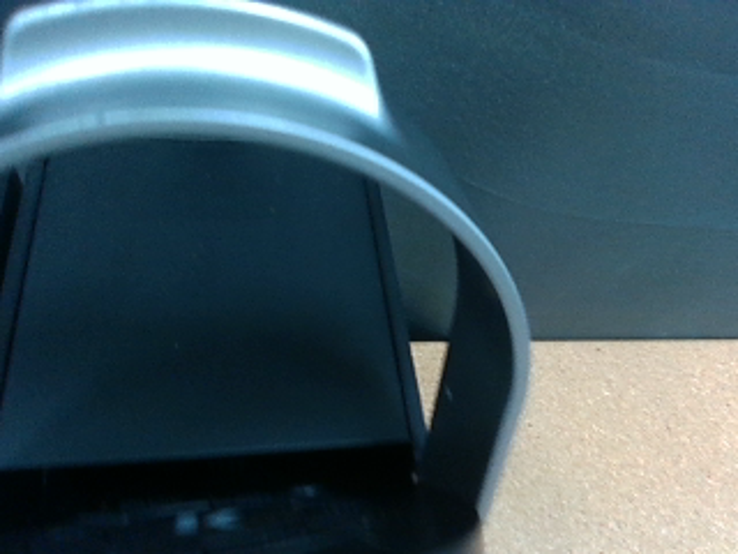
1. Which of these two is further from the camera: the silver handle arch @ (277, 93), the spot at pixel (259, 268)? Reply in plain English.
The spot at pixel (259, 268) is the farther one.
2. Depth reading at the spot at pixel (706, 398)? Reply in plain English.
I'd say 60.2 centimetres.
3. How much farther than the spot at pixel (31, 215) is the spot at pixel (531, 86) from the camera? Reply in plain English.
Just about 13.5 centimetres.
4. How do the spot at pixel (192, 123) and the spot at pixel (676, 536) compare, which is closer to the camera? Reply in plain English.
The nearer one is the spot at pixel (192, 123).
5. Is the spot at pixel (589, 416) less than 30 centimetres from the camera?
no
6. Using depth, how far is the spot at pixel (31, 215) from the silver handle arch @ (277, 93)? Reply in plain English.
16.0 centimetres
